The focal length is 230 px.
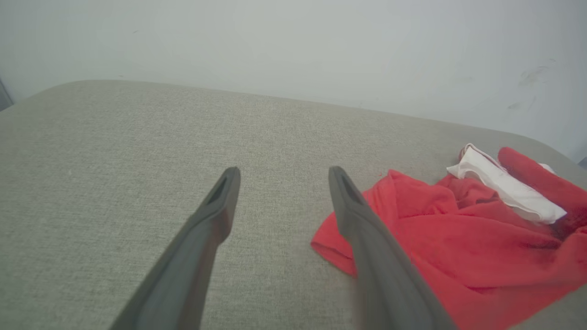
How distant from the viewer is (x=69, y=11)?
1.494 ft

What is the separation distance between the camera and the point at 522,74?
23.10 inches

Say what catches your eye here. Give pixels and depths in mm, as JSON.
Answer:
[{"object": "red hem", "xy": [339, 256], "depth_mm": 183}]

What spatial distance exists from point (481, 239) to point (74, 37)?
799 mm

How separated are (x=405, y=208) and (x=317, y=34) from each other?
0.454 meters

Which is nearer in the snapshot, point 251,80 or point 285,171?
point 285,171

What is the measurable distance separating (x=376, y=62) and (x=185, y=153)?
504 mm

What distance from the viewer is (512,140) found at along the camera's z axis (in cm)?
45.4

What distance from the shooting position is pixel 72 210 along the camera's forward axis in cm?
18.0

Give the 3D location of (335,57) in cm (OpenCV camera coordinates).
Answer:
(10.4, -24.3, 54.5)

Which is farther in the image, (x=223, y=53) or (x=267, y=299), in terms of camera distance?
(x=223, y=53)

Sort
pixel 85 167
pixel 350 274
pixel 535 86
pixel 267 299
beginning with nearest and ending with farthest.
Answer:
1. pixel 267 299
2. pixel 350 274
3. pixel 85 167
4. pixel 535 86

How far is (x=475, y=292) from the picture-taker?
0.479 feet

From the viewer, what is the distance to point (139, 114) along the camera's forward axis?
0.305 m

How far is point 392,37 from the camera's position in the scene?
1.714 feet

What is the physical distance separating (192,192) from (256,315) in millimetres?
119

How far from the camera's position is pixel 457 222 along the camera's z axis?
18.0cm

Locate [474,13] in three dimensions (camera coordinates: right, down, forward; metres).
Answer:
(0.423, -0.334, 0.496)
